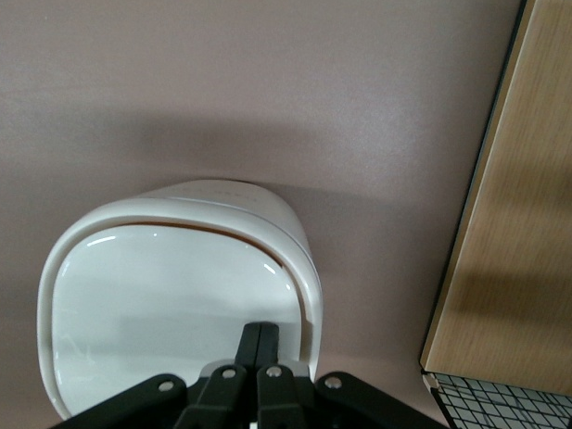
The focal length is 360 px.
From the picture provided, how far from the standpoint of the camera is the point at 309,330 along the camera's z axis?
6.22 inches

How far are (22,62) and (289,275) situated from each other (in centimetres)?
27.0

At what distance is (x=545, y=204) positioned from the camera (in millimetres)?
264

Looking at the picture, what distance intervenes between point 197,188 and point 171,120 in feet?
0.299

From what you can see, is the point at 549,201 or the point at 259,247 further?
the point at 549,201

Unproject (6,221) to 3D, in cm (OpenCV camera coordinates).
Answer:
(-23.1, 0.6, 29.4)

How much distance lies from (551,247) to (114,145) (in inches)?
13.67

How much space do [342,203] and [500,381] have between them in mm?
201

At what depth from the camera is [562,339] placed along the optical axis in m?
0.288

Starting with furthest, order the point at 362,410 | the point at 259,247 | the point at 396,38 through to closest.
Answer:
the point at 396,38 > the point at 259,247 > the point at 362,410

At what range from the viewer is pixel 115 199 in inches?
11.33

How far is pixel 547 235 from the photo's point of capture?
26.9 centimetres

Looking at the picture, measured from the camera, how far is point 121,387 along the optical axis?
0.542 ft

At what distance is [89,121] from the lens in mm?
275

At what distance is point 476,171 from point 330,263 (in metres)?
0.134

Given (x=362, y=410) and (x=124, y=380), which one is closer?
(x=362, y=410)

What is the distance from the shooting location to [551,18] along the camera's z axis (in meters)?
0.237

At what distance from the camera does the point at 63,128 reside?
277mm

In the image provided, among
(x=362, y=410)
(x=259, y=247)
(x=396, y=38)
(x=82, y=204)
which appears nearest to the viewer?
(x=362, y=410)

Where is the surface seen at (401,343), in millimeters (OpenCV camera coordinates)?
(101, 112, 310)

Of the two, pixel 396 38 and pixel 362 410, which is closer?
pixel 362 410

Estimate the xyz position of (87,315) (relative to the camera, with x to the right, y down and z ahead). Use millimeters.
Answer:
(-89, 45, 159)

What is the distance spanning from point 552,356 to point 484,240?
120 mm
